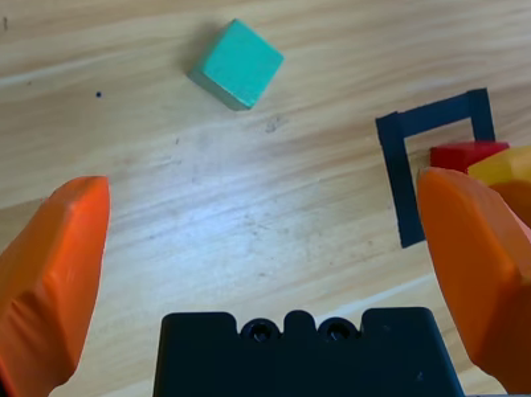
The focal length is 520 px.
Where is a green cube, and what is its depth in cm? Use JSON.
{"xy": [237, 69], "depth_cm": 31.5}
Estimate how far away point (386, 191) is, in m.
0.393
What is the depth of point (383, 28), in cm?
38.4
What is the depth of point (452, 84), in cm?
40.3
